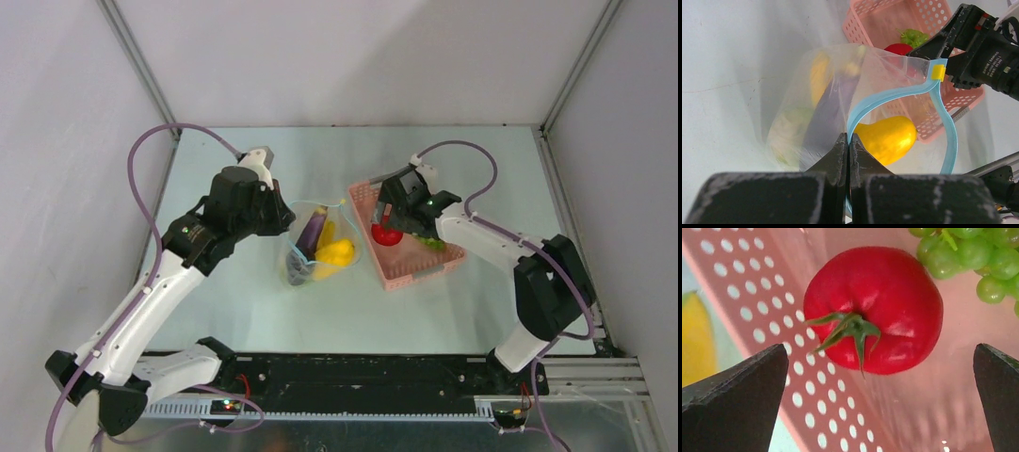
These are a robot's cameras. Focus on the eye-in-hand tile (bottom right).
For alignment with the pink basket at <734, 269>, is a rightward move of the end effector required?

no

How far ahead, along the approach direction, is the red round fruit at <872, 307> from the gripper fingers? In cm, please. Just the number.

2.8

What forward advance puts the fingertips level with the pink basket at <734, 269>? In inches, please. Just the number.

2.5

